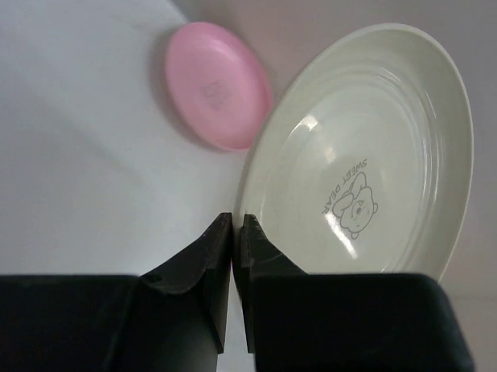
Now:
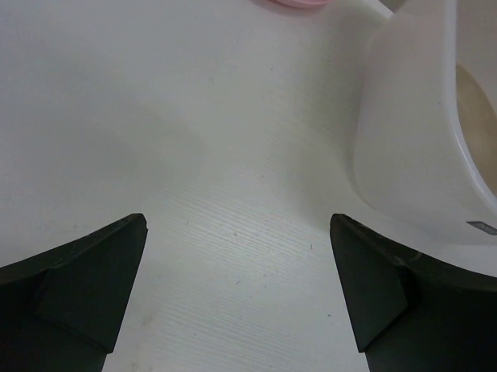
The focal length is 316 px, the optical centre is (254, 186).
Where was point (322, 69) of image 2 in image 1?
[227, 205]
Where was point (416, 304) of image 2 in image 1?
on the gripper
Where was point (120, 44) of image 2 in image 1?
[30, 178]
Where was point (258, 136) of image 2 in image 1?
hidden
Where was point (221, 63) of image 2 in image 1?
[133, 199]
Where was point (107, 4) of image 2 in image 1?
[25, 134]
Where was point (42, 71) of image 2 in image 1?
out of view
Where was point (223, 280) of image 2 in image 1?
out of view
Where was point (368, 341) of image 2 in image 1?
on the gripper
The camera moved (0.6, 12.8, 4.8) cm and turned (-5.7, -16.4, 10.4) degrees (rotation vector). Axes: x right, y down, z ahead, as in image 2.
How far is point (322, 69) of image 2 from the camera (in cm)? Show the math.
Match in image 1: (227, 205)
Lens distortion: small
Without the rotation = (227, 205) rotated by (5.7, 16.4, -10.4) degrees = (319, 170)
Parallax in y = 170 − 69 = 101 px
Pixels from centre = 170 − 186 = -16 px
Depth = (focal length × move down − pixels from centre × move ahead) / parallax = (316 × 12.8 − (-16) × 4.8) / 101 = (4044.8 − (-76.8)) / 101 = 4121.6 / 101 = 40.8 cm
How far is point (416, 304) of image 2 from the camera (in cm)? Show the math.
Match in image 1: it moves with the camera, so can't triangulate
Estimated depth ≈ 7.5 cm
